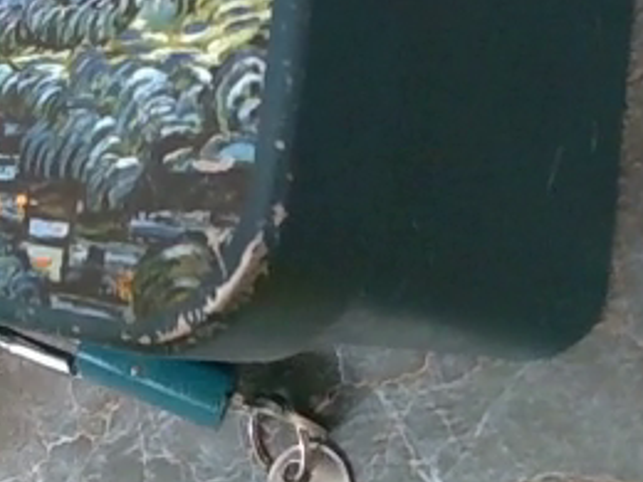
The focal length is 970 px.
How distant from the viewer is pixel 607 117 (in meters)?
0.128

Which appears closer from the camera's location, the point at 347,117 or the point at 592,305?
the point at 347,117

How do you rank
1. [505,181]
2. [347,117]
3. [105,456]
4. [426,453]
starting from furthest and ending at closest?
[105,456] > [426,453] > [505,181] > [347,117]

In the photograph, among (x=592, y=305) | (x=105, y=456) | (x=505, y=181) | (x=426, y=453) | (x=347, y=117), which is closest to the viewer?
(x=347, y=117)

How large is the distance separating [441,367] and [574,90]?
0.050 m

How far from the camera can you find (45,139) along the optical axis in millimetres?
97

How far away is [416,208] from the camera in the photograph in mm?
94

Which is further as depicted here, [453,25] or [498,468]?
[498,468]

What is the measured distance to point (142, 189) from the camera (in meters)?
0.087

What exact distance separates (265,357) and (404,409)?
0.066 m

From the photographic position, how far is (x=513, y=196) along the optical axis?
10.9cm

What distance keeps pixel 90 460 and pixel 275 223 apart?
0.439 ft

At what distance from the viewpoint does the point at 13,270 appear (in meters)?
0.097

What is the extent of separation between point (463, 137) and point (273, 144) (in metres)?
0.028

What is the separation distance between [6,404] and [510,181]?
14.7 centimetres

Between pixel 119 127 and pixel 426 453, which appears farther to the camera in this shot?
pixel 426 453

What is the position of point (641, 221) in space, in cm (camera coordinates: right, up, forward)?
(4.2, 0.3, 13.6)

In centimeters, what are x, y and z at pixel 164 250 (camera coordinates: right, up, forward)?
(-1.4, -0.1, 8.4)

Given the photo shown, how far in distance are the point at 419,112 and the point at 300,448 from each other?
0.087 metres

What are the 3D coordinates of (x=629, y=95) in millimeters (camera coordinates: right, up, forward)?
(42, 20, 139)

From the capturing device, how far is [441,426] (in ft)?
0.493

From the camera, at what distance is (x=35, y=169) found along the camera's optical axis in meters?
0.097

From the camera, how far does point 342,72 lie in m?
0.082
